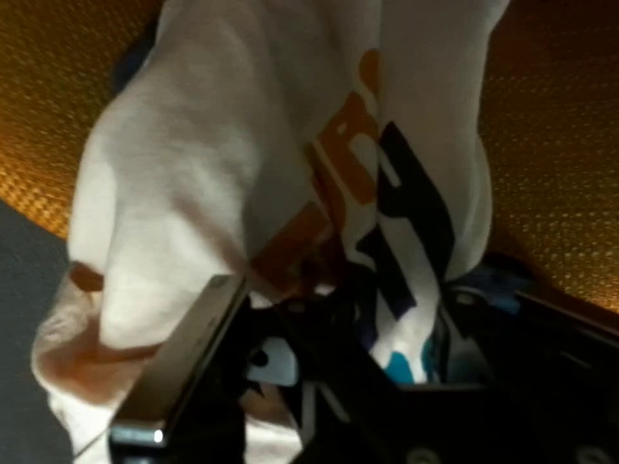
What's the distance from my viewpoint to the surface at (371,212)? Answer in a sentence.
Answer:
The camera sees the surface at (371,212) at a depth of 156 millimeters.
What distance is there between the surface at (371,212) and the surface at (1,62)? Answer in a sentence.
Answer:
The straight-line distance between the surface at (371,212) and the surface at (1,62) is 174 millimeters.
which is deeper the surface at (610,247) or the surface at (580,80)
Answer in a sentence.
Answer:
Of the surface at (610,247) and the surface at (580,80), the more distant from the viewpoint is the surface at (580,80).
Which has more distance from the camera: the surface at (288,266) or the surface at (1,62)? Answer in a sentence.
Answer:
Between the surface at (1,62) and the surface at (288,266), the more distant from the lens is the surface at (1,62).
